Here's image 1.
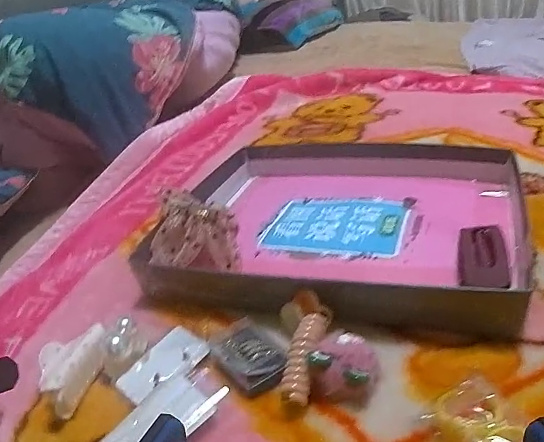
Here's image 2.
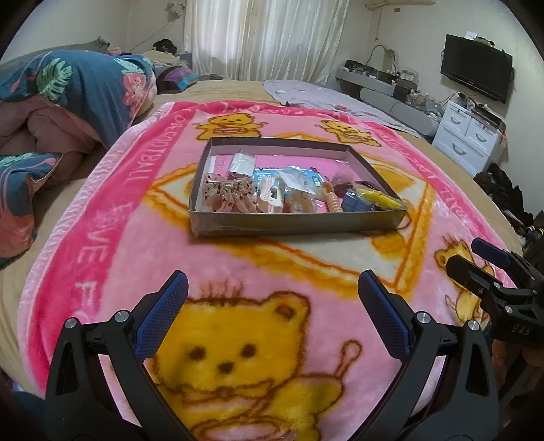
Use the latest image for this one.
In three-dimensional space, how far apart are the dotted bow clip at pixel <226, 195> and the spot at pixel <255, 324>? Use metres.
approximately 0.155 metres
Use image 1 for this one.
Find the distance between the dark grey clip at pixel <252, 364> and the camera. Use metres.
approximately 0.248 metres
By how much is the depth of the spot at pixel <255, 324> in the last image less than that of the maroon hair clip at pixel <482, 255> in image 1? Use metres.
0.115 metres
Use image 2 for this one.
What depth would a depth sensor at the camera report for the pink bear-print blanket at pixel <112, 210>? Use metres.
approximately 0.255 metres
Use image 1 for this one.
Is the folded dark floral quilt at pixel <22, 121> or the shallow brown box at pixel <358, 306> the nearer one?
the shallow brown box
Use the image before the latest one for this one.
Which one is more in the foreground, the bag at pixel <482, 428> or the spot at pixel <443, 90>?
the bag at pixel <482, 428>
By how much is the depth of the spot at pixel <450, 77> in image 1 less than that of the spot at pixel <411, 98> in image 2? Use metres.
0.869 metres
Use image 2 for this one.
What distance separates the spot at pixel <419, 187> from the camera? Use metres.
approximately 0.408 metres
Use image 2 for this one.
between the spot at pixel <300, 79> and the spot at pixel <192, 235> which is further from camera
the spot at pixel <300, 79>
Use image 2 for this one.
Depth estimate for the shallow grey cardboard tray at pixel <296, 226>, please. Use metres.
approximately 0.244 metres
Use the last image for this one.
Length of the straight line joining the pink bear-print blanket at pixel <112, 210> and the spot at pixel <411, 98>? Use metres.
approximately 2.517 metres
